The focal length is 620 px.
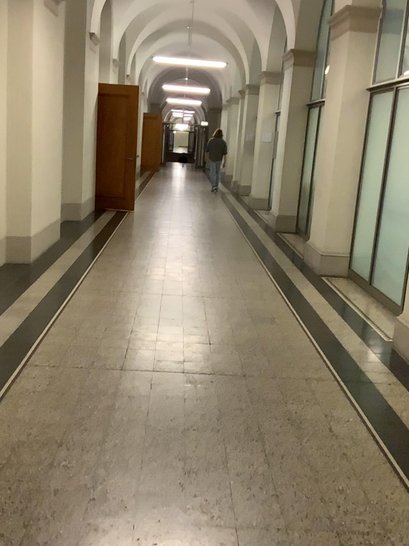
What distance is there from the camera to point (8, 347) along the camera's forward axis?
13.7 feet

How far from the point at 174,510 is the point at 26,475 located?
0.68 metres

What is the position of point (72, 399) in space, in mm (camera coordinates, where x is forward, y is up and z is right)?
(3496, -712, -742)

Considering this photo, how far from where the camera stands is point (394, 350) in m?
4.77

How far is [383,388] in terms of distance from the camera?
400cm

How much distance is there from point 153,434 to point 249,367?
1.17 metres

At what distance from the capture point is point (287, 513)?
2571mm

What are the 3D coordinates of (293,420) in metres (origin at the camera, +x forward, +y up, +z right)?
(3.45, -0.82, 0.49)

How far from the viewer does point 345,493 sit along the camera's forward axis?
2750 mm

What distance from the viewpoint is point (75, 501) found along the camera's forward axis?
2.55 metres

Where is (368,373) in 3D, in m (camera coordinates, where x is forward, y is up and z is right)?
(4.23, -0.69, 1.12)

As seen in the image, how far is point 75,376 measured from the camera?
12.5 ft

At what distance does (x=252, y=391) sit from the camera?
12.5 ft

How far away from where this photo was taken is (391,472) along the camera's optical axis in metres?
2.95
